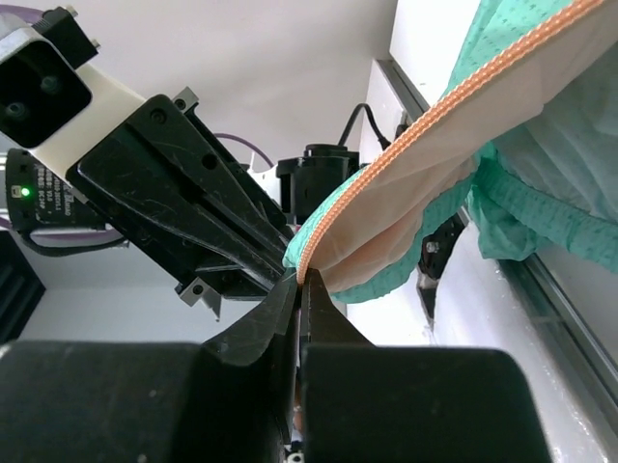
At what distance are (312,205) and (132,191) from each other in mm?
203

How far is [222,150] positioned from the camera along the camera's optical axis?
19.2 centimetres

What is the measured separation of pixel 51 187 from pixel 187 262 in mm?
108

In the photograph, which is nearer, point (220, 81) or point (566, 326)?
point (566, 326)

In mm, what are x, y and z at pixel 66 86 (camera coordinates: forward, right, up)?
(168, -113, 64)

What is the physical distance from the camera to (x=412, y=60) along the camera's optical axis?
1.463 feet

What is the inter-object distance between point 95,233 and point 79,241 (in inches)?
0.55

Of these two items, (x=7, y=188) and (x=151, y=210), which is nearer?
(x=151, y=210)

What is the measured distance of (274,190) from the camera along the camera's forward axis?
1.294ft

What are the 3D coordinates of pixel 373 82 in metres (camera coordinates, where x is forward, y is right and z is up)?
(0.601, 0.089, 0.233)

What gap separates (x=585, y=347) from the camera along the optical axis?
194 mm

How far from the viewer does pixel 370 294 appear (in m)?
0.193

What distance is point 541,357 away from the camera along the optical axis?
8.65 inches

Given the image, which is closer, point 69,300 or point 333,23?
point 333,23

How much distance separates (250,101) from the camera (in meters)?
0.641

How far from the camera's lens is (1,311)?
2820mm

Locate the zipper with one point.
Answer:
(442, 107)
